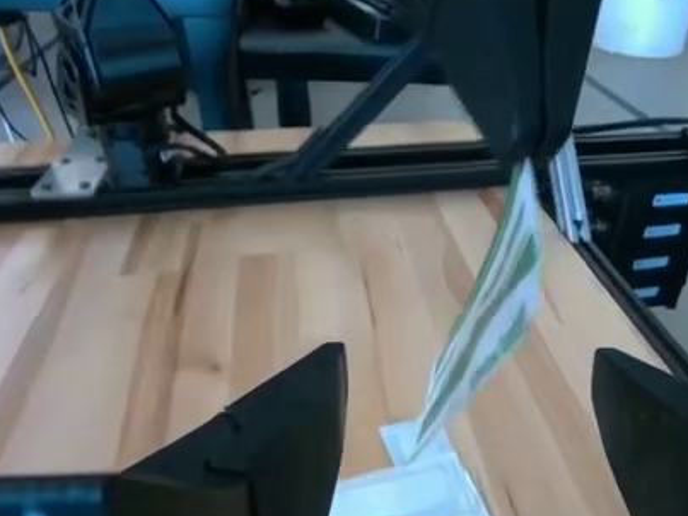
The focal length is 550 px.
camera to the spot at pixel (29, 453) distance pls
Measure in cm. 31 cm
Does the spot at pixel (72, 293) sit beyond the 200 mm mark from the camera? Yes
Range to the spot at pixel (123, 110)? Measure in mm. 473 mm
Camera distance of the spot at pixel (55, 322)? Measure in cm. 40 cm
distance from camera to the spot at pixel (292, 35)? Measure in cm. 79 cm
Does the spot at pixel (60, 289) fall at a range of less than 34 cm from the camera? No
